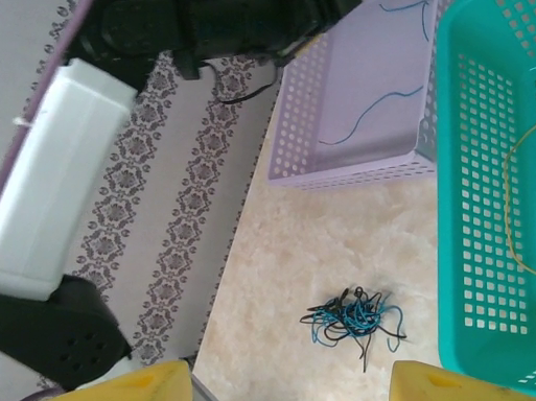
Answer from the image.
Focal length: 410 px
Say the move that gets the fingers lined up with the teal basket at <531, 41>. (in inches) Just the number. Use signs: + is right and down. (+9, -2)
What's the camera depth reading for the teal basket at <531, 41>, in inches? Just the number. 15
